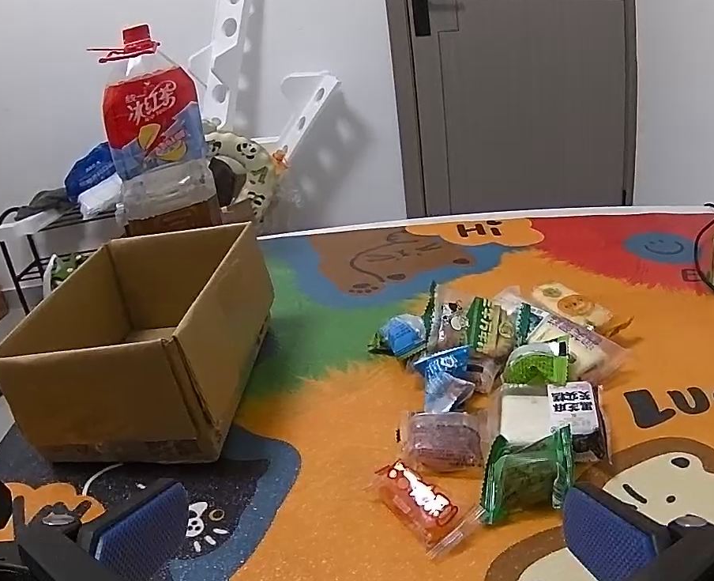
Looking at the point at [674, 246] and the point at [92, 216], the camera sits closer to the point at [674, 246].
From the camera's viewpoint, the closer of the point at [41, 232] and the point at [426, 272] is the point at [426, 272].
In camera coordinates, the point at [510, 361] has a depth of 39.5 centimetres.
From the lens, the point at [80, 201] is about 201.9 centimetres away.
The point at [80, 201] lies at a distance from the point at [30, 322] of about 183.7 centimetres.
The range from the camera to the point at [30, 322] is 39.9 centimetres.
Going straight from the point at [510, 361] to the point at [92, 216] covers 200.4 centimetres.
